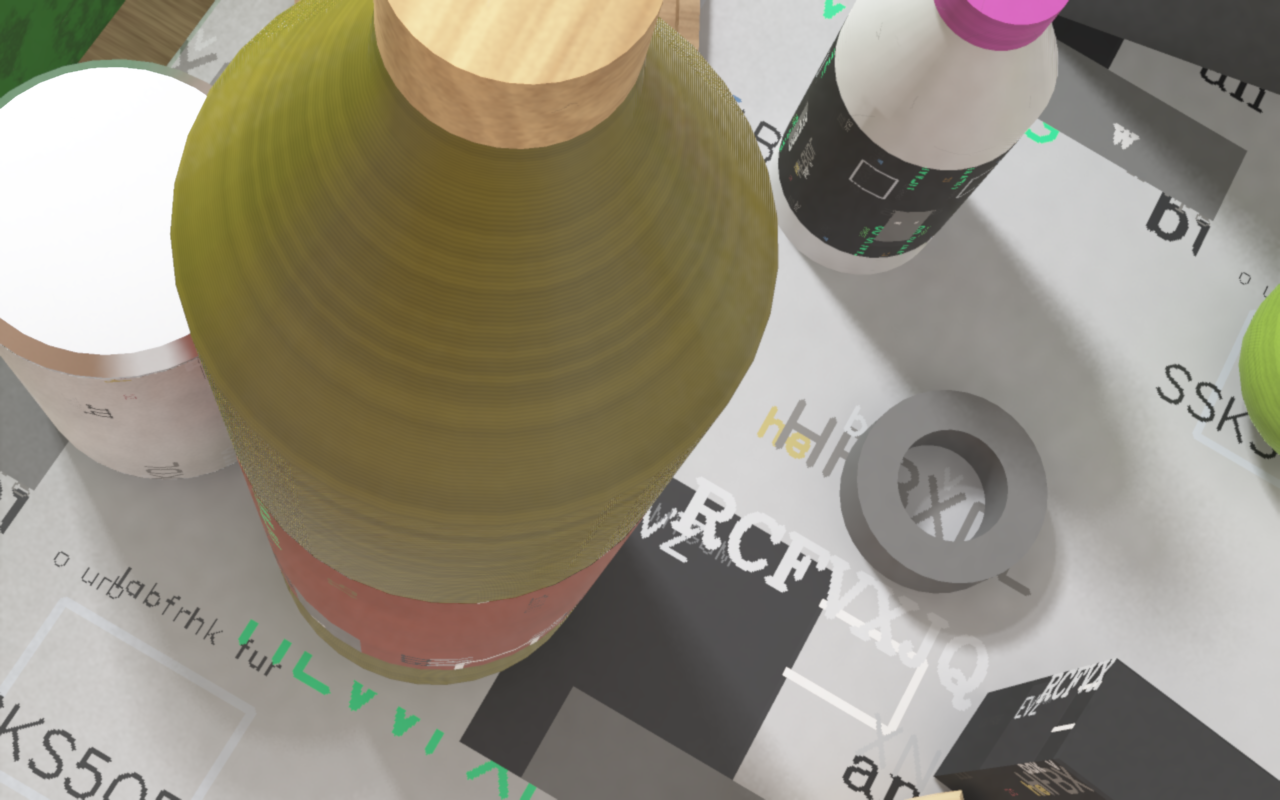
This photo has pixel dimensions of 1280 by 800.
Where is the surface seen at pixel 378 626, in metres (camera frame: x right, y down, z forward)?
(-0.055, 0.048, 0.355)

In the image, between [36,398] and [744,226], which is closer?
[744,226]

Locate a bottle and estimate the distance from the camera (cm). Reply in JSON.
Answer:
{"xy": [466, 303], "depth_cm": 20.2}

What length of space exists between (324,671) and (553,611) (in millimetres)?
113

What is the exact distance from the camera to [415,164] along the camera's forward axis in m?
0.190

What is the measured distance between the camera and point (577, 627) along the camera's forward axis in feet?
1.525

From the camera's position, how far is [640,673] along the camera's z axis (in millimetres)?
464

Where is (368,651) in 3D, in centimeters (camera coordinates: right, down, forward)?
(-6.6, 6.1, 40.8)

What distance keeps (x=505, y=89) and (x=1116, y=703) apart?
27.2cm

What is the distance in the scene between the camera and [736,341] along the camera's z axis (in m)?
0.238

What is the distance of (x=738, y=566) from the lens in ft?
1.561

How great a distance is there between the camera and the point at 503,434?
0.721 feet

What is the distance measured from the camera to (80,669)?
443mm

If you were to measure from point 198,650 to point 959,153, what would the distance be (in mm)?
237

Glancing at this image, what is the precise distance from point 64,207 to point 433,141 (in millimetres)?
205

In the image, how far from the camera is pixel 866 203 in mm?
455

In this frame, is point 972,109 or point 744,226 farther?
point 972,109

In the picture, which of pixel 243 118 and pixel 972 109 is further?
pixel 972 109
